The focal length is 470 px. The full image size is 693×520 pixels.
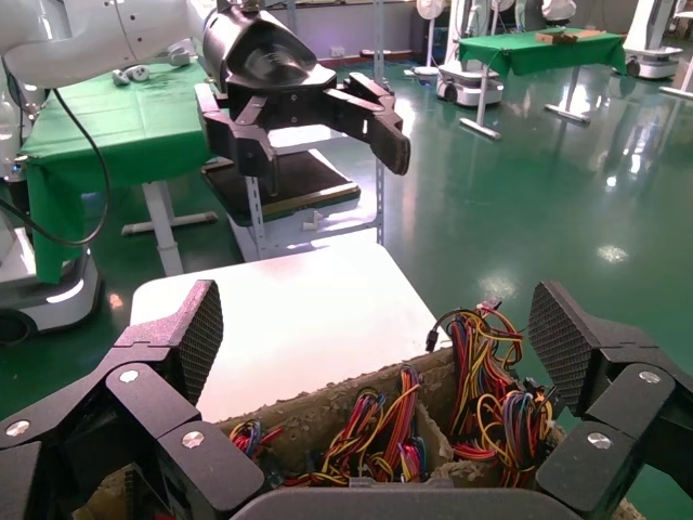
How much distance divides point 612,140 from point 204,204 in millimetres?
2857

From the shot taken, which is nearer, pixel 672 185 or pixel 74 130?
pixel 74 130

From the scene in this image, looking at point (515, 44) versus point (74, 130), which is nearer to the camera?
point (74, 130)

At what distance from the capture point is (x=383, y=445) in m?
0.42

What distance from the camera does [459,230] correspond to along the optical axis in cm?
241.9

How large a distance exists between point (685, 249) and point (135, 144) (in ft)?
7.79

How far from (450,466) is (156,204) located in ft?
3.93

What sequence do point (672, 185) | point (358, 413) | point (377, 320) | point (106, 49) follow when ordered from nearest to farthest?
point (358, 413) → point (106, 49) → point (377, 320) → point (672, 185)

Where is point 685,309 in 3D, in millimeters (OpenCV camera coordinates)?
(1348, 196, 1863)

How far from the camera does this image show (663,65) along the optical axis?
4678mm

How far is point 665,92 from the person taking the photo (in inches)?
169.48

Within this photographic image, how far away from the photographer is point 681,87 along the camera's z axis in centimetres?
442.8

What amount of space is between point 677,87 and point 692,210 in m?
2.69

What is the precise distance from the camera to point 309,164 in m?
2.01

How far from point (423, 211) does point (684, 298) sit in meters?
1.25

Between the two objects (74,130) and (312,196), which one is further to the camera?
(312,196)

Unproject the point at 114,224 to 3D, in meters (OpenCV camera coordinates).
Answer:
(-1.315, -0.198, 2.658)

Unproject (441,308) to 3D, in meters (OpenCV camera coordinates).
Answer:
(0.382, 0.195, 1.909)

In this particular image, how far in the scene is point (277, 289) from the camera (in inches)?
40.41

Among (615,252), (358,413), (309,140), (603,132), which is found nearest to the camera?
(358,413)

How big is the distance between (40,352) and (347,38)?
14.232 ft

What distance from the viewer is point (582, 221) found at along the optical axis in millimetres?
2453

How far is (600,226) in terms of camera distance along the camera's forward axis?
2.41 metres
